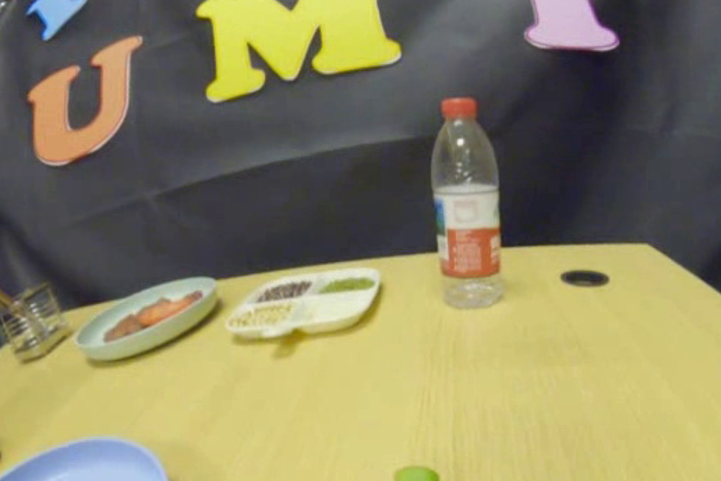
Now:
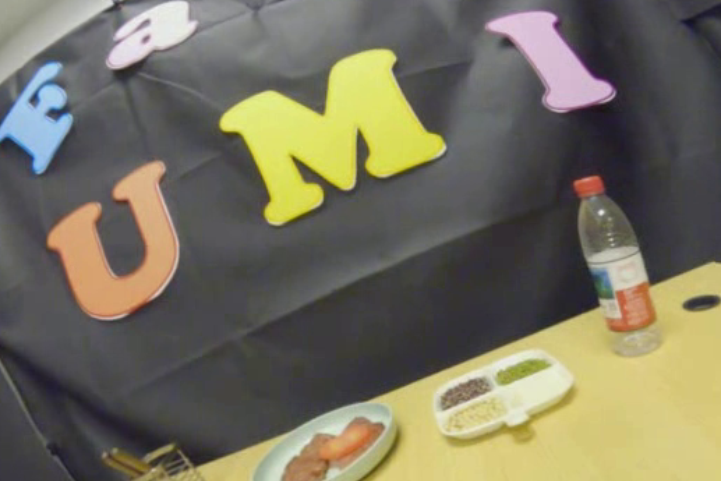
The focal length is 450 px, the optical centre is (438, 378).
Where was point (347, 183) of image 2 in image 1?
[290, 73]
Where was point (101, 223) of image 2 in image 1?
[73, 83]
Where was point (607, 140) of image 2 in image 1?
[592, 91]
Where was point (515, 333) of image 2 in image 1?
[391, 251]
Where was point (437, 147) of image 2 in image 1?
[390, 54]
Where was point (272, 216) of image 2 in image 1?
[212, 93]
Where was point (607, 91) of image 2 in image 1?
[608, 40]
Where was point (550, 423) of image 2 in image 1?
[314, 345]
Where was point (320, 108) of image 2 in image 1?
[290, 4]
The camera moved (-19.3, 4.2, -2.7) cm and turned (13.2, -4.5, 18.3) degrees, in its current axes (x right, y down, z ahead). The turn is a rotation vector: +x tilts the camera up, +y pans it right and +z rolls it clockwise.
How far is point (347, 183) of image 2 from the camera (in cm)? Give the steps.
Same point in image 1: (290, 73)
Lens distortion: too large to triangulate
Depth by eye ≈ 72.3 cm
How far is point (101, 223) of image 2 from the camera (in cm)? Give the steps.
Same point in image 1: (73, 83)
Lens distortion: too large to triangulate
Depth by eye ≈ 67.1 cm
